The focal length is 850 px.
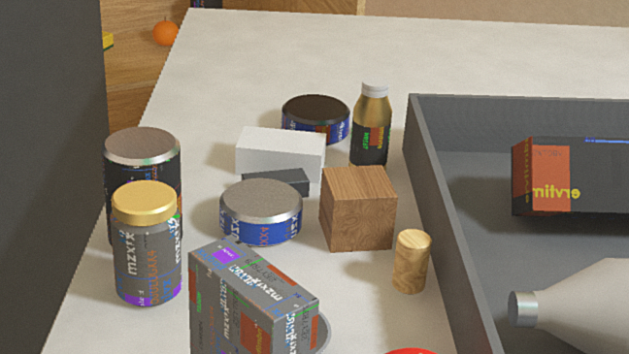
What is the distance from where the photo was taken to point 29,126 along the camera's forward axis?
1117mm

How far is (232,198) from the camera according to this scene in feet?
2.809

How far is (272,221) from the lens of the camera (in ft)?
2.719

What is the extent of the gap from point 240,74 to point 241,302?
2.433 ft

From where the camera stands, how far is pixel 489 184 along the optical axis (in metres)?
0.973

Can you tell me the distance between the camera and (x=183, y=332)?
728 millimetres

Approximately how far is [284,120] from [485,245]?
305 millimetres

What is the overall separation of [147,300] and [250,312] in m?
0.261

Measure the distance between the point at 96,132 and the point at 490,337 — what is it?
40.12 inches

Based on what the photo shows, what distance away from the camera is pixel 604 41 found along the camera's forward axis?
1405mm

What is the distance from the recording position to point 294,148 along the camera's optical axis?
0.952 m

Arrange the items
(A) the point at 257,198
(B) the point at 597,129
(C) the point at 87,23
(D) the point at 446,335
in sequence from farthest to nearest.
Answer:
(C) the point at 87,23
(B) the point at 597,129
(A) the point at 257,198
(D) the point at 446,335

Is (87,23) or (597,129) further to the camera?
(87,23)

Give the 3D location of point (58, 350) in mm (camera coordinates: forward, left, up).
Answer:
(698, 213, -145)

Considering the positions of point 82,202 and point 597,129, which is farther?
point 82,202

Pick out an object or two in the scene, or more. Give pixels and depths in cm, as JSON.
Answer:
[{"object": "bottle", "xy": [371, 124], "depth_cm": 93.7}, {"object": "cylinder", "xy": [411, 261], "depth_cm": 77.4}, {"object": "block", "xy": [357, 209], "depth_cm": 82.2}, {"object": "can", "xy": [316, 116], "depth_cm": 102.9}]

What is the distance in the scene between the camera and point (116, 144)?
784 mm

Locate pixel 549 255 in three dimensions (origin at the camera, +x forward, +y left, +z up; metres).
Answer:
(0.857, -0.233, -0.078)
